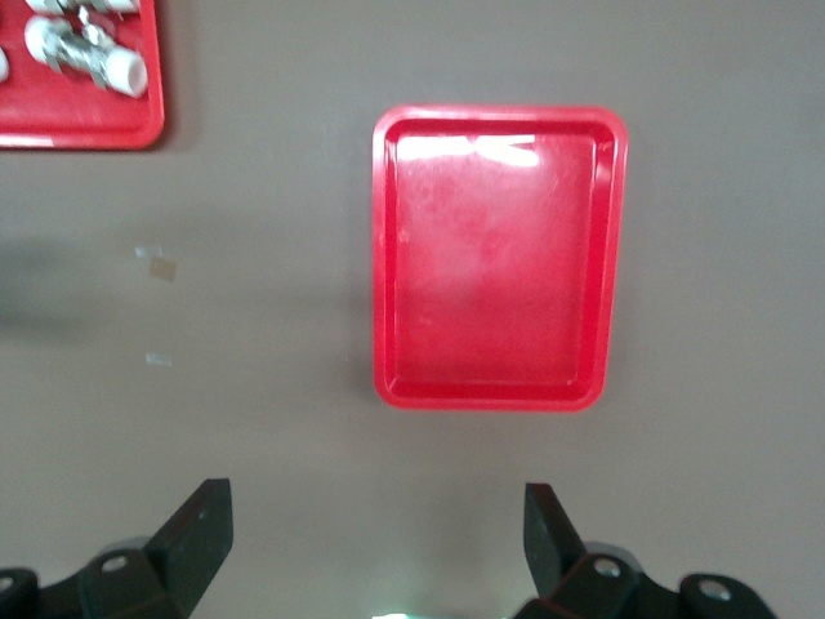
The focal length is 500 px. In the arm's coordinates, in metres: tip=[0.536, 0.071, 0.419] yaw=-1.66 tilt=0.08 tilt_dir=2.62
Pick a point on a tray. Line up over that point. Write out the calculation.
Tray: at (496, 200)
Where the gripper would land: (414, 295)
Error right in the image: about 0.092 m
Error up in the image: about 0.106 m
Image right, in the arm's axes = (cos(yaw), sin(yaw)) = (cos(-1.66), sin(-1.66)) = (-0.089, -0.996)
Image up, in the arm's axes = (-sin(yaw), cos(yaw)) = (0.996, -0.089)
Move = error right * image right + error up * image up = 0.092 * (-0.089, -0.996) + 0.106 * (0.996, -0.089) = (0.097, -0.101) m
Goal = tip + move = (0.536, 0.071) + (0.097, -0.101) = (0.633, -0.030) m
Length of the move = sqrt(0.097^2 + (-0.101)^2) = 0.140 m
Lined up before moving (within 0.02 m)? 0.140 >= 0.02, so no
